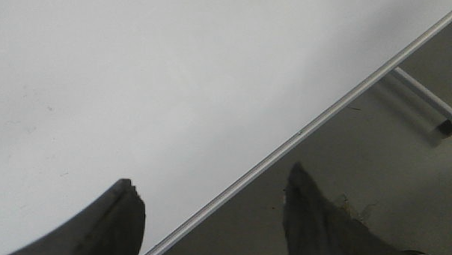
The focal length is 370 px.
Centering the tool tip on the whiteboard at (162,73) calls for a sideways translation of 5 centimetres to the left.
Depth-wise, along the approach, the whiteboard lies in front of the fingers by 27 centimetres.
